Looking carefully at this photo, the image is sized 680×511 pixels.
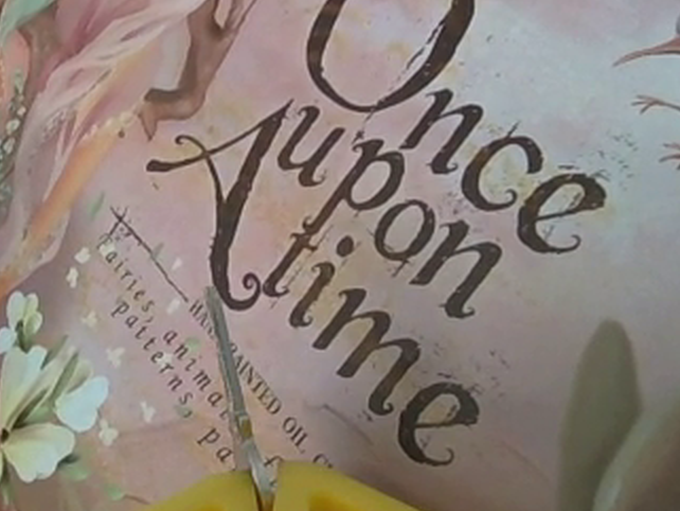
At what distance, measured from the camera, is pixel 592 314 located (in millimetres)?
94

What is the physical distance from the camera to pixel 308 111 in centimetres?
12.3

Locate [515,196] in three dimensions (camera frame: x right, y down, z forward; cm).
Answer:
(2.1, -0.7, 10.1)

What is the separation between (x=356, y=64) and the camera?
0.395ft

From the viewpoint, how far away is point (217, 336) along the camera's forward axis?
0.121 metres

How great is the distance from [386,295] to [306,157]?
26 mm

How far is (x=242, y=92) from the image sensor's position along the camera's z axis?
0.432 feet

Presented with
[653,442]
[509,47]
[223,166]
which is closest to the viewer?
[653,442]

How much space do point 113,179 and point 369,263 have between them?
57 mm

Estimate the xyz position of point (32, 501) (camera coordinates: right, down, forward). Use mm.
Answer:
(-50, 40, 133)

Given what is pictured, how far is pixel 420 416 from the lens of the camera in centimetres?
10.1

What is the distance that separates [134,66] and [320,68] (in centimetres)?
4.3

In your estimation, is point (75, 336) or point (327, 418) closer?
point (327, 418)

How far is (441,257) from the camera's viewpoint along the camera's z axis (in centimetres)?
10.5

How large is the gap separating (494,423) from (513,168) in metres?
0.030

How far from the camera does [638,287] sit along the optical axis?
9.2 cm

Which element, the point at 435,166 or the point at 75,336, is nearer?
the point at 435,166
